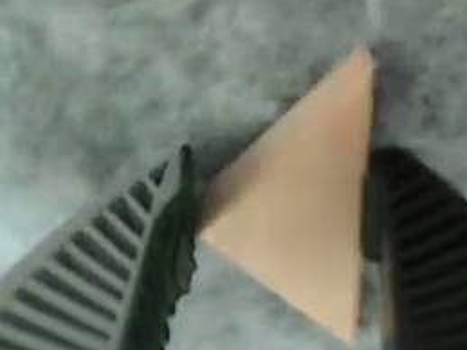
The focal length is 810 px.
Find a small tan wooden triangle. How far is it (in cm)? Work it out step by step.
Position in the image: (300, 215)
Opposite edges: (211, 184), (360, 195)
Apparent span = √((360 − 211)² + (195 − 184)²) = 149 px
Actual span ≈ 2.1 cm
Distance = focal length × actual span / apparent span = 810 × 2.1 / 149 = 11.4 cm
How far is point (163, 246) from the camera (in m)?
0.103
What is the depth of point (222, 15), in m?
0.107
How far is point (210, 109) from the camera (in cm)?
11.2
